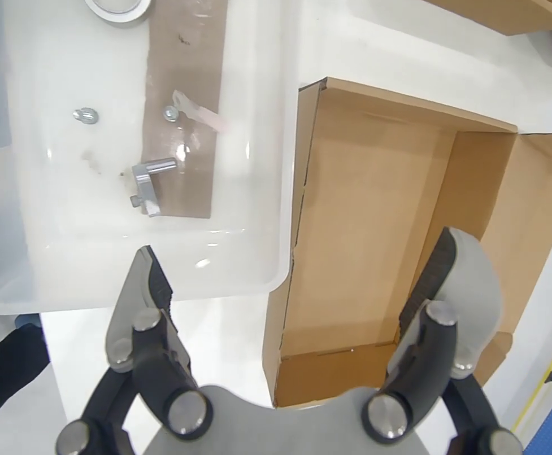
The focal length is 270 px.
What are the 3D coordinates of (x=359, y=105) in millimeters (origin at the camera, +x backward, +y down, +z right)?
(-235, -108, 77)

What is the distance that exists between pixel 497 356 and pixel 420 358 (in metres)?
0.527

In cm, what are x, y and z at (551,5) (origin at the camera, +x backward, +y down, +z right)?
(-21.0, -20.2, 24.8)

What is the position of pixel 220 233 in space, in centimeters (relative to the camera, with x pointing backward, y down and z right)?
(-28.0, 0.5, -5.3)

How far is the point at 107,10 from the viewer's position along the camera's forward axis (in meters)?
0.191

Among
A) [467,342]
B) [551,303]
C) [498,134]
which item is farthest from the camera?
[551,303]

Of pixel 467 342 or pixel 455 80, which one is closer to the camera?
pixel 467 342

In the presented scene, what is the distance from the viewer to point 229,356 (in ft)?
1.096

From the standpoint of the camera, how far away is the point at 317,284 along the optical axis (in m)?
0.324

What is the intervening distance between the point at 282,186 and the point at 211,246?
131mm

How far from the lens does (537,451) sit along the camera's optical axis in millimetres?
2182

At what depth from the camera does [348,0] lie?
0.764 feet

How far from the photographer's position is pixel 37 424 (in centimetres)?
110.0

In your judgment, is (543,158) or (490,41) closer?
(490,41)

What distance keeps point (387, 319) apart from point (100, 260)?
36.7cm

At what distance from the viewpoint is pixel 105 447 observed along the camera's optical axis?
64 millimetres

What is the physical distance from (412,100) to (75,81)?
0.265 meters

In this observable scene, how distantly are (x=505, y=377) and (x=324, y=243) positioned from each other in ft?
8.977

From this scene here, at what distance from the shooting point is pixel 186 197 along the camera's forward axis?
260mm

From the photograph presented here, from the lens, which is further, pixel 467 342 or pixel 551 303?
pixel 551 303

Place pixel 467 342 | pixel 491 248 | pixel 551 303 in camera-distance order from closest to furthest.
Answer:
pixel 467 342, pixel 491 248, pixel 551 303

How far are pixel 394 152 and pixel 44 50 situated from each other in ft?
1.069

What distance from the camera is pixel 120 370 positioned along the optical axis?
8.0 centimetres
